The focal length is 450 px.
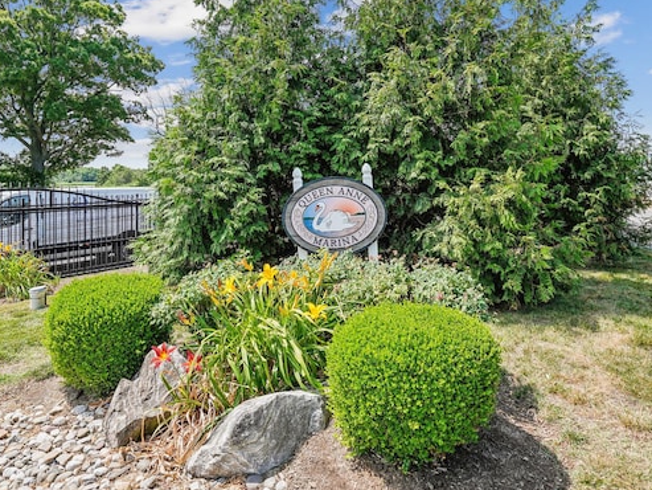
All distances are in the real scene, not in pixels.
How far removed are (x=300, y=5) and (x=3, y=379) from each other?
5072 mm

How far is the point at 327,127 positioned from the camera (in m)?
5.74

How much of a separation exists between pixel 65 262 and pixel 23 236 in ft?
3.42

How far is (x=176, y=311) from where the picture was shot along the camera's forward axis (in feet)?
11.3

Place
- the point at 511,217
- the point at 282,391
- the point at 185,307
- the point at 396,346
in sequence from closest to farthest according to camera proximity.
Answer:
1. the point at 396,346
2. the point at 282,391
3. the point at 185,307
4. the point at 511,217

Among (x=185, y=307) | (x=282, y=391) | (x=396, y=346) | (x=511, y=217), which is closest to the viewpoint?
(x=396, y=346)

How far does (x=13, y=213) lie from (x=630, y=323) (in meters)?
9.75

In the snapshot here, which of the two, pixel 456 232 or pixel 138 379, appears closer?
pixel 138 379

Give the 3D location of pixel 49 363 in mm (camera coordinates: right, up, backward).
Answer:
(-2513, -1073, -4072)

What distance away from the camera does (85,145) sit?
20506 mm

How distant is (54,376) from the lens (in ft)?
12.5

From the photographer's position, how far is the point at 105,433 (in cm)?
298

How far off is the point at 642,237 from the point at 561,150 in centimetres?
274

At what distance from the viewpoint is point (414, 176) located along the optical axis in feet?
17.4

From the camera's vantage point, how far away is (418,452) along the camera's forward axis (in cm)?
229

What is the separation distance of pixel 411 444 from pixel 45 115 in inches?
786

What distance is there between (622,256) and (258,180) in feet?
24.6

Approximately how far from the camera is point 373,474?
7.93 ft

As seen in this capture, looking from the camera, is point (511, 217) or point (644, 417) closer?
point (644, 417)

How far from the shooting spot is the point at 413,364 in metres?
2.17

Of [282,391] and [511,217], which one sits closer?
[282,391]

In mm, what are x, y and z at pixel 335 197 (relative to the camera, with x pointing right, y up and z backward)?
(100, 518, -4899)

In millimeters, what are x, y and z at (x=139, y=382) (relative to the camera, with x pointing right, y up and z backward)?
(-1281, -937, -3087)
